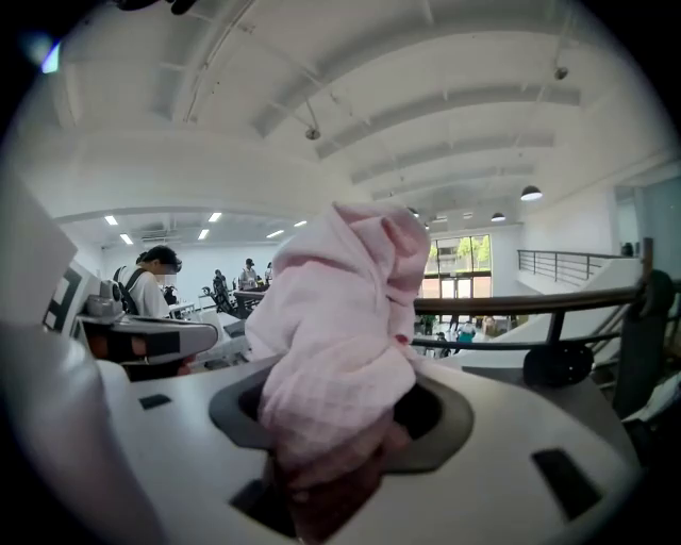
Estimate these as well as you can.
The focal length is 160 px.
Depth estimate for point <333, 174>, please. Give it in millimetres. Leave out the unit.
3671

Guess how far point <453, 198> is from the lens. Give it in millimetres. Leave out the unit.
4553

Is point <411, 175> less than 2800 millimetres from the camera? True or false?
False

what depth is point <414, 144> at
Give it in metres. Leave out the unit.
2.884

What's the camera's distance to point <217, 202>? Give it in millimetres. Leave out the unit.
1657

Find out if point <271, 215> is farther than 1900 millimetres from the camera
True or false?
True

